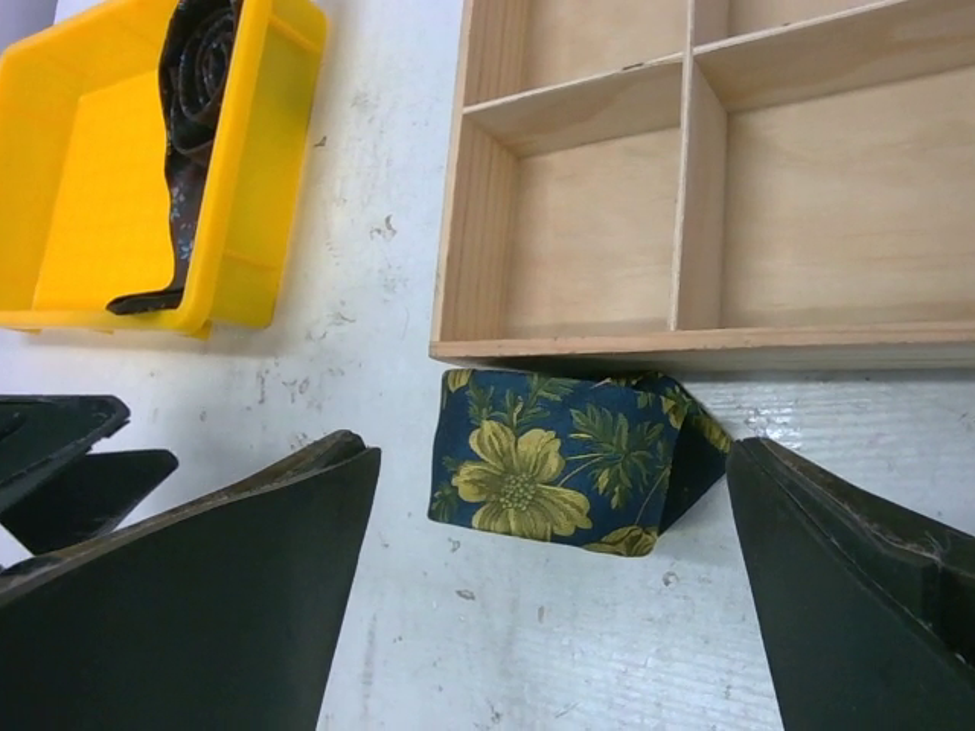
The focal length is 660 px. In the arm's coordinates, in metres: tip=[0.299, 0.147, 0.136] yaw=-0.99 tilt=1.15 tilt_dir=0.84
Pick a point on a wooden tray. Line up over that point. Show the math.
Wooden tray: pixel (774, 183)
Going straight down, the gripper lands at: (722, 470)
Error right in the picture ~ 0.030 m
Error up in the picture ~ 0.114 m
Picture right, in the arm's axes = (cos(yaw), sin(yaw)) = (cos(-0.99), sin(-0.99)) = (0.549, -0.836)
Picture up, in the arm's axes = (-sin(yaw), cos(yaw)) = (0.836, 0.549)
Move = error right * picture right + error up * picture up = 0.030 * (0.549, -0.836) + 0.114 * (0.836, 0.549) = (0.112, 0.038) m
Target = tip + move = (0.299, 0.147) + (0.112, 0.038) = (0.411, 0.185) m
Length of the move = sqrt(0.112**2 + 0.038**2) = 0.118 m
Lined up before the move (within 0.02 m)? 0.118 >= 0.02, so no
